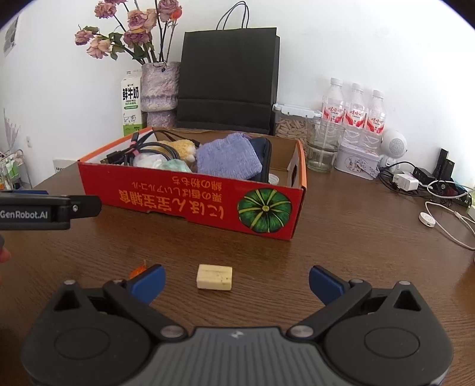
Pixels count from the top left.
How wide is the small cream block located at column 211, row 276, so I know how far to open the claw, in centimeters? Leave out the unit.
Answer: 3.1
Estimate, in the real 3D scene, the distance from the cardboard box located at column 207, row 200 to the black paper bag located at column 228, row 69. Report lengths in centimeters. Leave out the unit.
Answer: 39.3
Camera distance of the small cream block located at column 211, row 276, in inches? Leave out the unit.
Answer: 7.5
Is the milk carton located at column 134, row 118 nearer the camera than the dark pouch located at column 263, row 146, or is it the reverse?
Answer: dark pouch
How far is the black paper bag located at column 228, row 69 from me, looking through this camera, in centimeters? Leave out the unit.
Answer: 45.2
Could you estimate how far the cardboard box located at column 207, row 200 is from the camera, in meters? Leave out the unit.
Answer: 0.248
